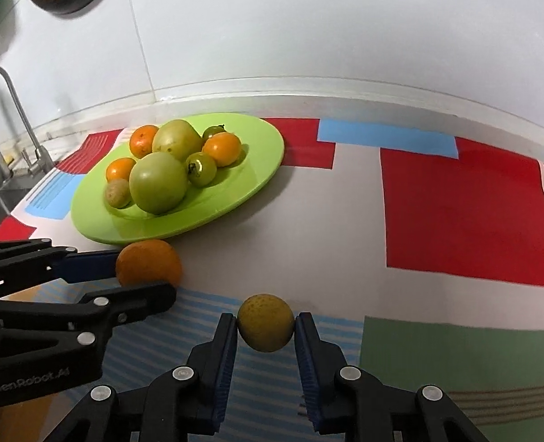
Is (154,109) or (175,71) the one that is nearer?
(175,71)

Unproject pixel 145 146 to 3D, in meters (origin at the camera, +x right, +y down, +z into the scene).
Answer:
(-0.135, -0.083, 0.272)

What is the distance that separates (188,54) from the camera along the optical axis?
0.296m

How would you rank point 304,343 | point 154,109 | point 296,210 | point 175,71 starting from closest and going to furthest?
1. point 304,343
2. point 296,210
3. point 175,71
4. point 154,109

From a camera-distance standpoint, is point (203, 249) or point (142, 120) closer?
point (203, 249)

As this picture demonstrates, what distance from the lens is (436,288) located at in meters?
0.147

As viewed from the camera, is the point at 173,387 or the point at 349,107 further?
the point at 349,107

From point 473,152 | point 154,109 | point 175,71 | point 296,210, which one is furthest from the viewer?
point 154,109

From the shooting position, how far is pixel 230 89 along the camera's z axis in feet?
1.047

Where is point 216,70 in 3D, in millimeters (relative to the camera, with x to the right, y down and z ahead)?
(-67, -190, 306)

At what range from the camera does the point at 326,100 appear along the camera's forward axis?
0.946 feet

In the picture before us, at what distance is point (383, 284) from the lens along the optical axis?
0.510ft

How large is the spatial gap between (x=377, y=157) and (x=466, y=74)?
159mm

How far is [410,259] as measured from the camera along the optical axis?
0.544 feet

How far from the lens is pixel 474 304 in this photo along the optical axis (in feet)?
0.442

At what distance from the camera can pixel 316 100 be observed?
29.2cm

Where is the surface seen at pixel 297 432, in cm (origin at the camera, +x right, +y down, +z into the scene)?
(1.2, 9.6, 10.0)

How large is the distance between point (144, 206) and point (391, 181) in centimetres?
20.7

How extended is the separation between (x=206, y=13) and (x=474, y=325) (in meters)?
0.385

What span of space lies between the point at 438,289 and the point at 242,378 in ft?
0.417

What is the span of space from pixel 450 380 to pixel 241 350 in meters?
0.115

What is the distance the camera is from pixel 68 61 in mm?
314

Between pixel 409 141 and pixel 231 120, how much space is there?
199 mm
